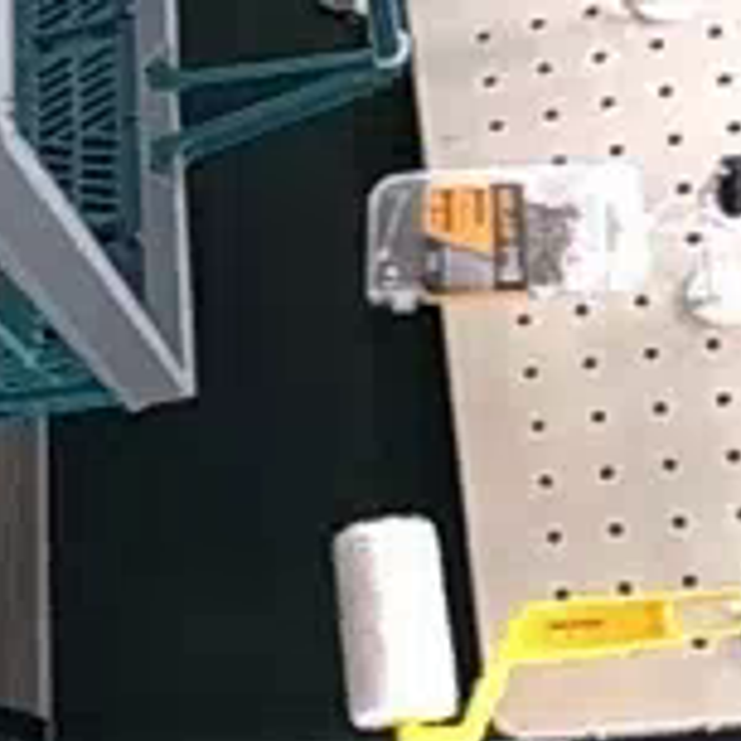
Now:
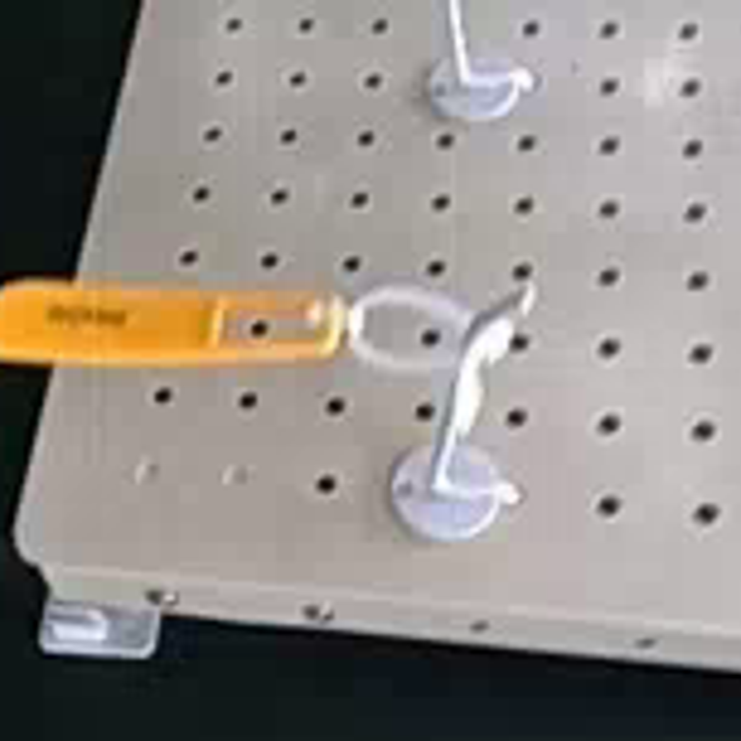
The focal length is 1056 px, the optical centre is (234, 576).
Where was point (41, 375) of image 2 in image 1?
hidden
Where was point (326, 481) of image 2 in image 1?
[696, 639]
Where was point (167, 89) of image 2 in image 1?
[483, 340]
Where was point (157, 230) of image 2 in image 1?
[514, 463]
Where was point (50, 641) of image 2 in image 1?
out of view
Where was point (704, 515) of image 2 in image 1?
out of view
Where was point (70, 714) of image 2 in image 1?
out of view
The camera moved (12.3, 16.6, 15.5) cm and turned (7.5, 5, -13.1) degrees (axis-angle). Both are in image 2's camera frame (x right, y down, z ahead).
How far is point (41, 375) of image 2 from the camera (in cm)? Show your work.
In image 1: hidden, so can't triangulate
Depth ≈ 45.5 cm
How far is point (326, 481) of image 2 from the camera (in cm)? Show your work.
In image 1: (696, 639)
Lens distortion: small
Corrected for the turn = (696, 639) rotated by (-7.5, -5, 13.1) degrees = (558, 867)
Parallax in y = 867 − 481 = 386 px
Pixels from centre = 867 − 576 = 291 px
Depth = (focal length × move down − pixels from centre × move ahead) / parallax = (1056 × 16.6 − 291 × 15.5) / 386 = (17529.6 − 4510.5) / 386 = 13019.1 / 386 = 33.7 cm
